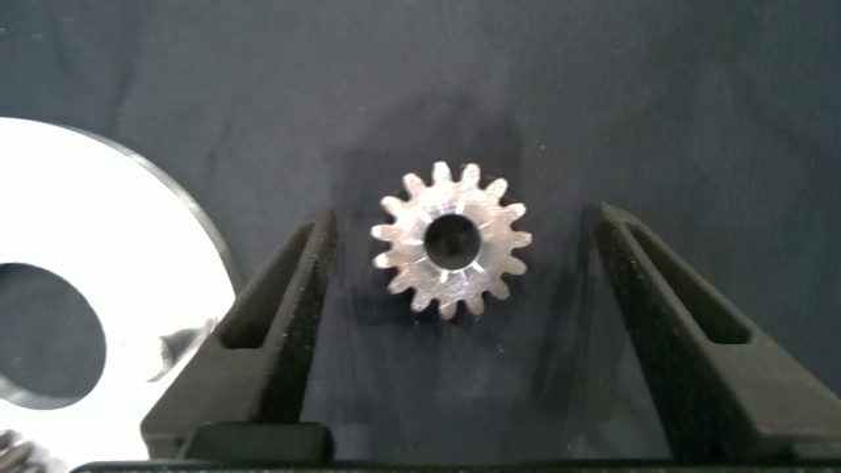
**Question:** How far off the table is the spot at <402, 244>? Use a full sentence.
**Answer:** The spot at <402, 244> is 0.018m above the table.

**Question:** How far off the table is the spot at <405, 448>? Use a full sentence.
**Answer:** The spot at <405, 448> is 0.000m above the table.

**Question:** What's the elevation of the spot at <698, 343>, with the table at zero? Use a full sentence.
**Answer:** Measured up from the table, the spot at <698, 343> is at 0.062m.

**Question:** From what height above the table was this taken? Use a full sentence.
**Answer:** The camera is 0.136m above the table.

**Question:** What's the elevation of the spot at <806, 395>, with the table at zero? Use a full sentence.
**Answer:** Relative to the table, the height of the spot at <806, 395> is 0.073m.

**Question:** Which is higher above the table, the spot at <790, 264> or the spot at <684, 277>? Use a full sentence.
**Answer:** Of the spot at <790, 264> and the spot at <684, 277>, the spot at <684, 277> is higher.

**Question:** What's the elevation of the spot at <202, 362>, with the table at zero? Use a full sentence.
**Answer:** The spot at <202, 362> is 0.067m above the table.

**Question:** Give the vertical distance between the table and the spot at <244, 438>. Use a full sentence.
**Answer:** Measured up from the table, the spot at <244, 438> is at 0.081m.

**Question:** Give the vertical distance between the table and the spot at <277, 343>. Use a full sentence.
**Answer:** The spot at <277, 343> is 0.063m above the table.

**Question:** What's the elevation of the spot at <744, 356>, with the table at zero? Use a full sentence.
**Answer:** Relative to the table, the height of the spot at <744, 356> is 0.066m.

